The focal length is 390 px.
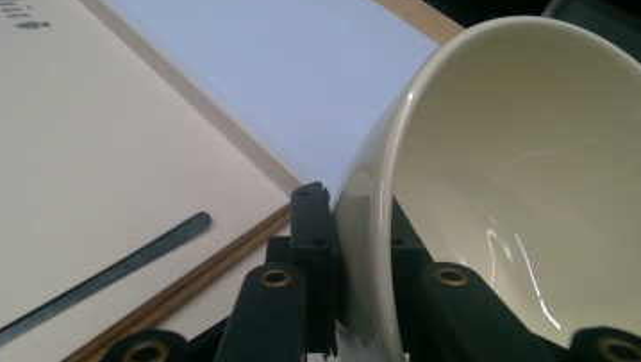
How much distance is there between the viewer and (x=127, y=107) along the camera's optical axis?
238 millimetres

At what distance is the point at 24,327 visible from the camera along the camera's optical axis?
0.156m

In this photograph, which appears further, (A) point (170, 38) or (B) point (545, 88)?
(A) point (170, 38)

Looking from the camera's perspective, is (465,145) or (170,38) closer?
(465,145)

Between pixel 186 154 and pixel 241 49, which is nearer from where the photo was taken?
pixel 186 154

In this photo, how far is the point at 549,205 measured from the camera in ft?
0.583

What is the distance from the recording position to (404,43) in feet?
1.181

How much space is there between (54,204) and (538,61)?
8.85 inches

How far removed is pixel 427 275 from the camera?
2.75 inches

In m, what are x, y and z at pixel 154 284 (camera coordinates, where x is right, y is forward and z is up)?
(-0.079, 0.179, -0.049)

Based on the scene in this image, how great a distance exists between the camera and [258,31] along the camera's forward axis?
12.63 inches

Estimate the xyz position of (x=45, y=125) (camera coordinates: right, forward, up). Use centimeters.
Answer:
(-15.8, 21.6, 3.2)

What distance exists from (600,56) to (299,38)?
23.5 cm

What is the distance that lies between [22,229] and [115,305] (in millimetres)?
62

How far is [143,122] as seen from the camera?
9.21 inches

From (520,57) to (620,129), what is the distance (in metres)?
0.058

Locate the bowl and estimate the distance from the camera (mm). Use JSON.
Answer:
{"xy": [552, 182], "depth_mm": 177}

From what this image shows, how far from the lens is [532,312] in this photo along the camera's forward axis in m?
0.173
